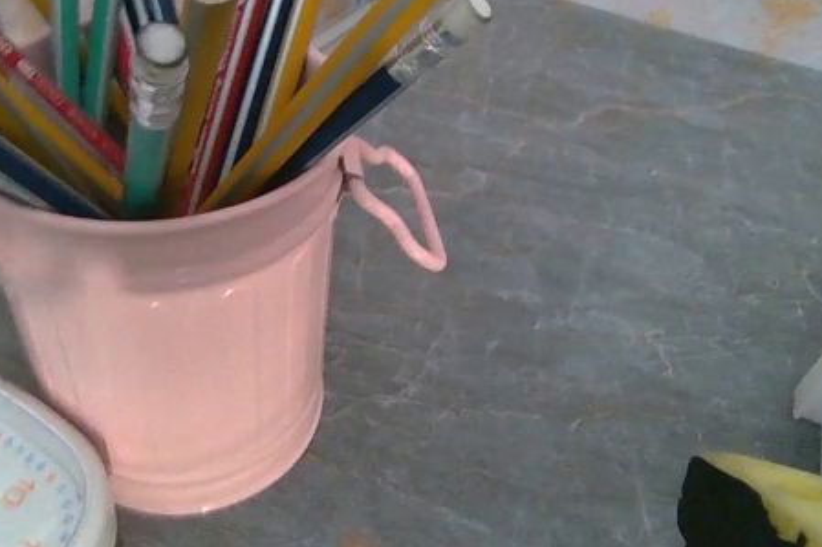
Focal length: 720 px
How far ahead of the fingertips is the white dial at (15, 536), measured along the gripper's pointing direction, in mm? Something like 51 millimeters.
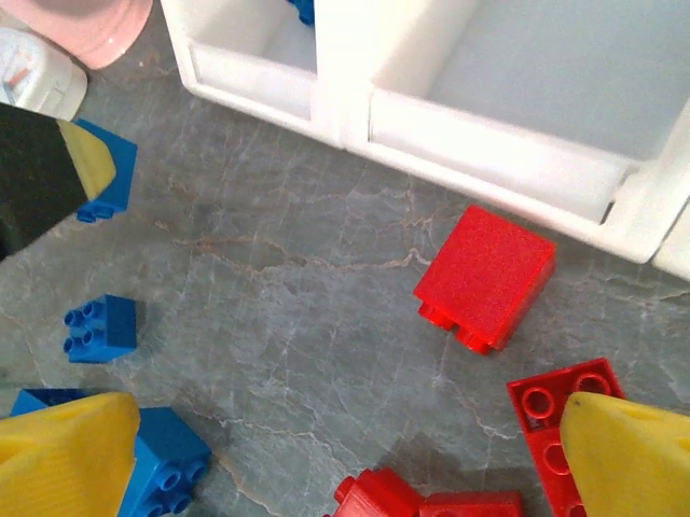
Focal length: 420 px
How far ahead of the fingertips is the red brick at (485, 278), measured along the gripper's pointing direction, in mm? Something like 53 millimeters.
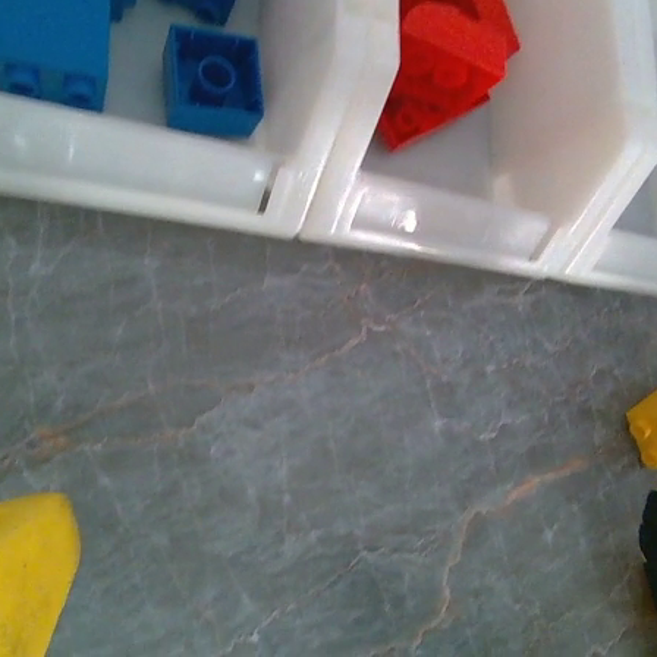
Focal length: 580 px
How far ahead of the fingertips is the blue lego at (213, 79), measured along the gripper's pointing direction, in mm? Something like 159 millimeters.
